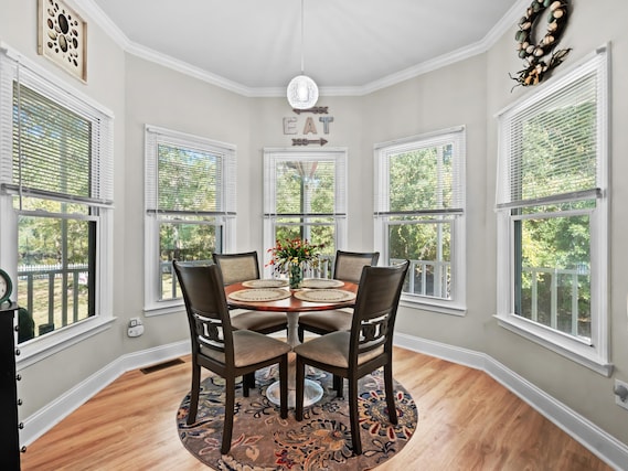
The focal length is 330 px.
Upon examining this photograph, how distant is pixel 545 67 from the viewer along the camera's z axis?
2.12 meters

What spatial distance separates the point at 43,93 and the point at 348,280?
8.28 feet

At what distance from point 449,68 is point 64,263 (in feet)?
11.3

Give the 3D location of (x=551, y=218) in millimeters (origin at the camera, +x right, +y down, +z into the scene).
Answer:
(1560, -108, 2224)

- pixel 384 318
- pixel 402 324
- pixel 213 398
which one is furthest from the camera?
pixel 402 324

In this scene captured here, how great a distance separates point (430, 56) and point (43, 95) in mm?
2980

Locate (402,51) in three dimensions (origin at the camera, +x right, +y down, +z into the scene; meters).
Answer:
(0.77, -1.62, 2.94)

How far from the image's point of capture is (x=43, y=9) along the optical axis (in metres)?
1.92

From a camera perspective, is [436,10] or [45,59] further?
[436,10]

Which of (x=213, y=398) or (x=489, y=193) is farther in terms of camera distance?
(x=489, y=193)

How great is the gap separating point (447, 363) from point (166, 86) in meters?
3.53

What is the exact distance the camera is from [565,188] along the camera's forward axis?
6.82ft

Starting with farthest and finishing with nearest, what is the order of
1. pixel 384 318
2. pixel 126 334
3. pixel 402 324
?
pixel 402 324 → pixel 126 334 → pixel 384 318

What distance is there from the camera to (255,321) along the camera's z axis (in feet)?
8.60

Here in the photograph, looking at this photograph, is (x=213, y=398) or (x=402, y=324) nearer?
(x=213, y=398)

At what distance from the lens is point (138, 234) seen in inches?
112

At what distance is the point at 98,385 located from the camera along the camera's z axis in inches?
95.2

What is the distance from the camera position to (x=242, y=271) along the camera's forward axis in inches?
120

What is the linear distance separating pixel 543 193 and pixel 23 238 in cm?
325

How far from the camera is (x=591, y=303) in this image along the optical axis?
6.24 ft

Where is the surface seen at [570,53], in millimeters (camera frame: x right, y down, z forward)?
(1495, -1063, 1976)

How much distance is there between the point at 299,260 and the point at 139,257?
1465mm

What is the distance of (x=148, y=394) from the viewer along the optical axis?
237 centimetres
